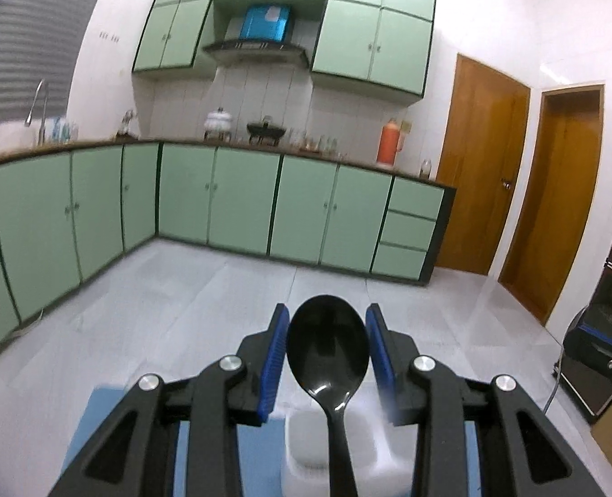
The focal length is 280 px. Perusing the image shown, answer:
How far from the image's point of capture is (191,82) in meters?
2.066

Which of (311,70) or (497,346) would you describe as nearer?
(497,346)

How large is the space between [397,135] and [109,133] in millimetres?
2217

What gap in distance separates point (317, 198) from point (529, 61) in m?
2.677

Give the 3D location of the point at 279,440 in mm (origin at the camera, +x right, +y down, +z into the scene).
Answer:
(-37, 238, 282)

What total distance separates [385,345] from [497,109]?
9.254 feet

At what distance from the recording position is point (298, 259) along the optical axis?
1.967 m

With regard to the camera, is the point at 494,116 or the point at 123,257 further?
the point at 494,116

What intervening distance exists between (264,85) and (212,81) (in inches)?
19.76

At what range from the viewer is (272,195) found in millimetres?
1825

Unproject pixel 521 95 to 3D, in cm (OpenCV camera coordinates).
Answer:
(207.2, -150.6, 177.1)

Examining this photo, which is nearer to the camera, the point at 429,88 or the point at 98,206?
the point at 98,206

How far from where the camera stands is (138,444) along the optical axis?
4.6 cm

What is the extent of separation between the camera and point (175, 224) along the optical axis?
1.969 m

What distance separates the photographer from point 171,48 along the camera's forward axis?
1.575 meters

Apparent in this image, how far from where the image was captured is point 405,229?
1.805 m

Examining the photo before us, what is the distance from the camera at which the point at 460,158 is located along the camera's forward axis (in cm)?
209.4

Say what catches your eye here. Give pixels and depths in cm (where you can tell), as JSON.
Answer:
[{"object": "blue mat", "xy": [110, 405]}, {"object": "white two-compartment holder", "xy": [308, 468]}, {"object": "black plastic spoon", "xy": [328, 346], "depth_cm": 10.6}]
